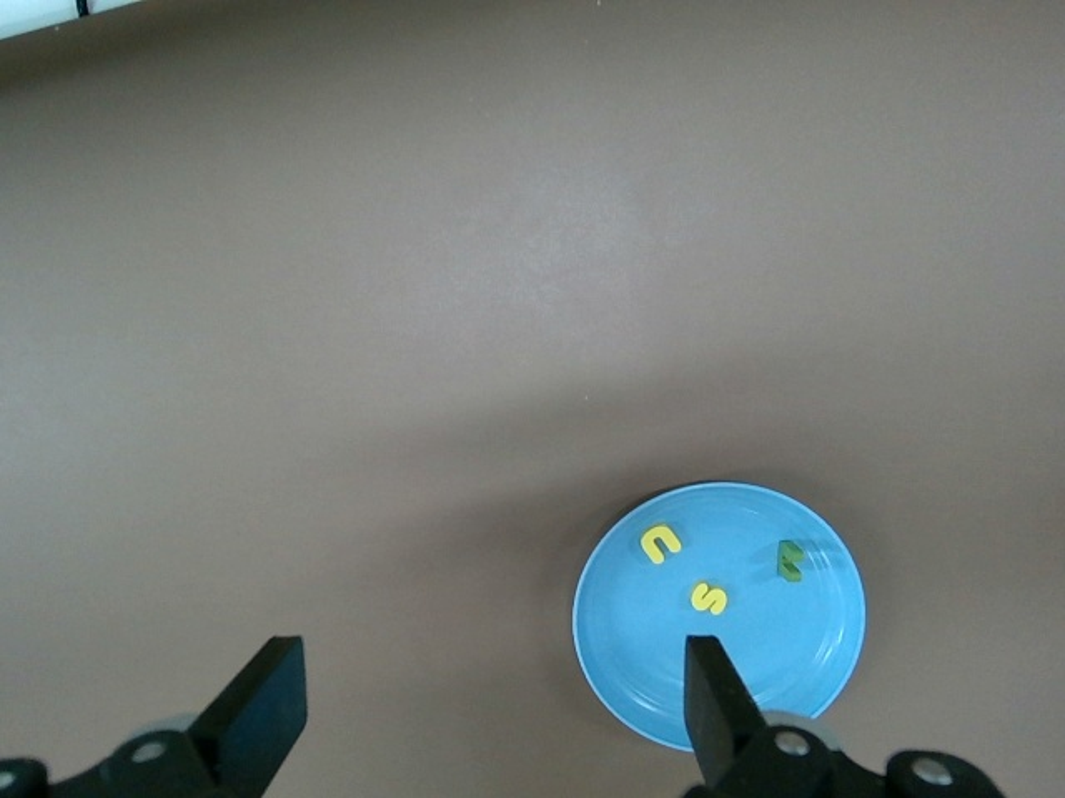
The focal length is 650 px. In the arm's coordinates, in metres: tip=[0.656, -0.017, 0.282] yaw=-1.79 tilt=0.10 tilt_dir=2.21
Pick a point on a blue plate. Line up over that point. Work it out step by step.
Blue plate: at (729, 561)
Spot straight below the gripper: (550, 428)
Error right in the image: about 0.125 m
Error up in the image: about -0.094 m
Image right, in the arm's axes = (cos(yaw), sin(yaw)) = (cos(-1.79), sin(-1.79)) = (-0.217, -0.976)
Image up, in the arm's axes = (-sin(yaw), cos(yaw)) = (0.976, -0.217)
Move = error right * image right + error up * image up = 0.125 * (-0.217, -0.976) + (-0.094) * (0.976, -0.217) = (-0.119, -0.102) m
Goal = tip + move = (0.656, -0.017) + (-0.119, -0.102) = (0.537, -0.119) m
Length of the move = sqrt((-0.119)^2 + (-0.102)^2) = 0.157 m
Lined up before the move (within 0.02 m)? 0.157 >= 0.02, so no
